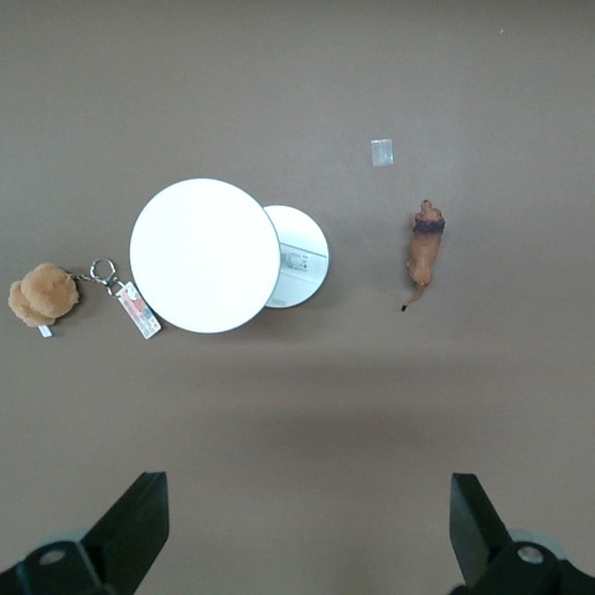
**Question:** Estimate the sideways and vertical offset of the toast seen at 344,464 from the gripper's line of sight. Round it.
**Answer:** no toast in this image

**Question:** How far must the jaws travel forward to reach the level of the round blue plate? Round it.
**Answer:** round blue plate not visible

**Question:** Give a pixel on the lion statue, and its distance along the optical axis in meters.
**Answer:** 424,253, 0.53 m

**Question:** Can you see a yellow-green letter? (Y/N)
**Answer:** N

